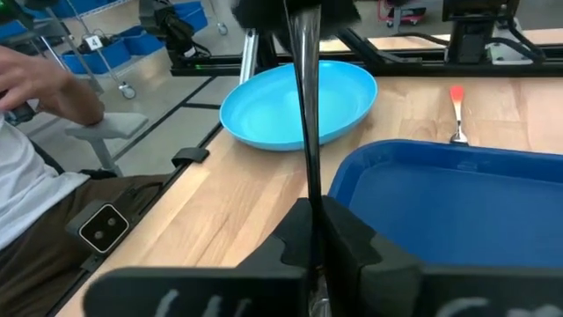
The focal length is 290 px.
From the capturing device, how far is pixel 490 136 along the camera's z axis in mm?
339

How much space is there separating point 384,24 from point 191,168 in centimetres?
306.1

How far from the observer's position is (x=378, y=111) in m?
0.425

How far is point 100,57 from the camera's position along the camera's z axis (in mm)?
2772

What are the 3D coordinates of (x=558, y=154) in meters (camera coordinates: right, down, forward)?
(0.276, -0.005, 0.280)

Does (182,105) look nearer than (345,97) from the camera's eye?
No

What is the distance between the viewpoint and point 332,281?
0.077 m

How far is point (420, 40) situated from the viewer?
0.565 meters

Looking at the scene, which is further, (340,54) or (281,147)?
(340,54)

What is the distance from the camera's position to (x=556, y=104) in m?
0.356

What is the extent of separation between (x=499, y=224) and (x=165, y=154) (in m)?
2.027

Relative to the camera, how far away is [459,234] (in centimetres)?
25.8

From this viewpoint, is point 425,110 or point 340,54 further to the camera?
point 340,54

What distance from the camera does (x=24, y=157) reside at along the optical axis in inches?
24.38

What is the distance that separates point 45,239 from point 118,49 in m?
2.921

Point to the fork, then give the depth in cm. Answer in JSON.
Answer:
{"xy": [456, 113], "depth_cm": 37.8}

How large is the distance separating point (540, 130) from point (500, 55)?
159 mm

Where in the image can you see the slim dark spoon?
(303, 115)

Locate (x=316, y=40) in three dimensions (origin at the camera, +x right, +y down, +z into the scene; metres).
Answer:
(0.011, -0.038, 0.090)
